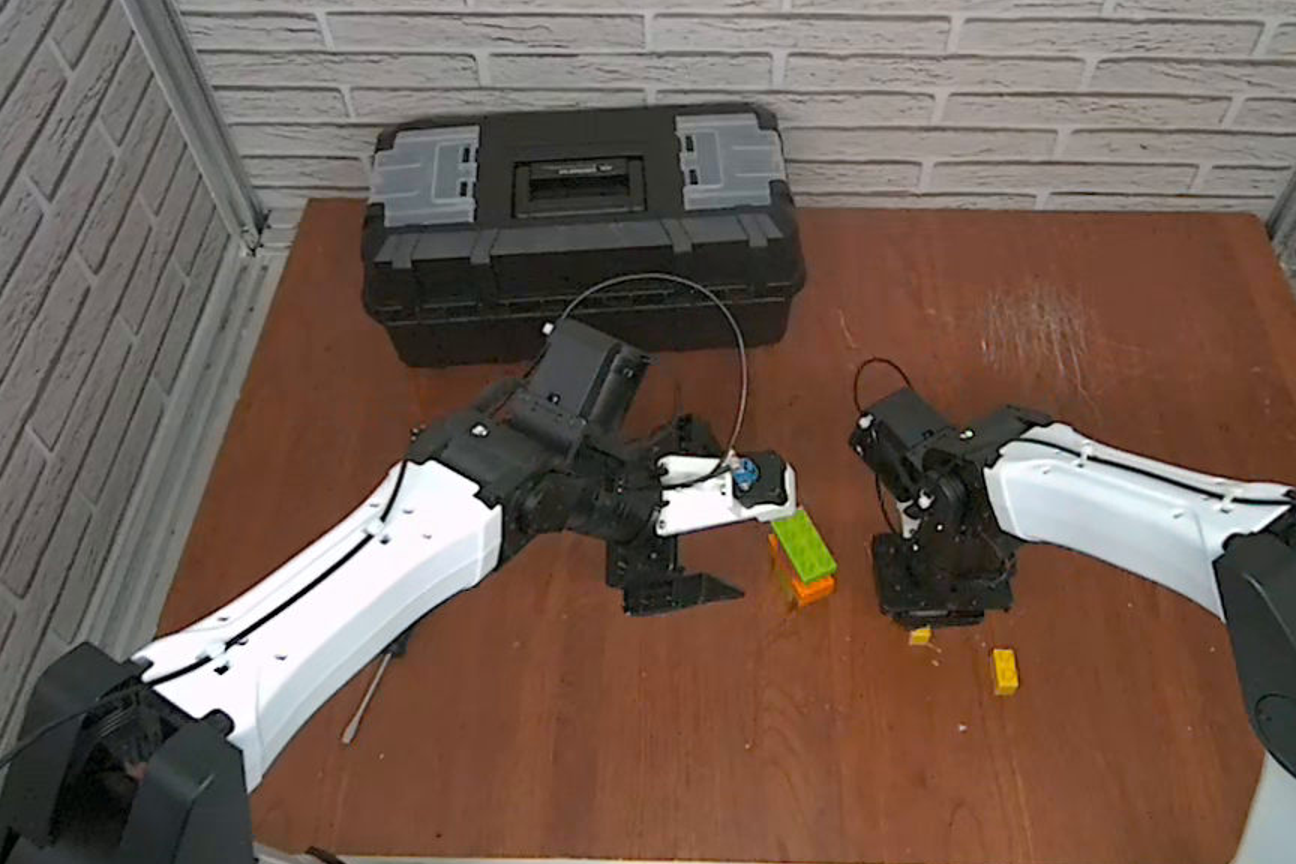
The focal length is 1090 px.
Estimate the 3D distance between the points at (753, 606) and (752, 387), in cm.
23.9
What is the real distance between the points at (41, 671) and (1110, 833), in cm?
87.5
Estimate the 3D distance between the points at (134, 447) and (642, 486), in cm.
61.3
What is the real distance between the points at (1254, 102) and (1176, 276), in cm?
19.8
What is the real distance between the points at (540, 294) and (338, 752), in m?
0.422
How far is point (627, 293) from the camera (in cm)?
101.2
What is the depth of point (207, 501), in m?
1.003
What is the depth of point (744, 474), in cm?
67.4
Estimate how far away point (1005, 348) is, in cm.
112.6
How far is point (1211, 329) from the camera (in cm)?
114.3
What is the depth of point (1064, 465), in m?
0.638
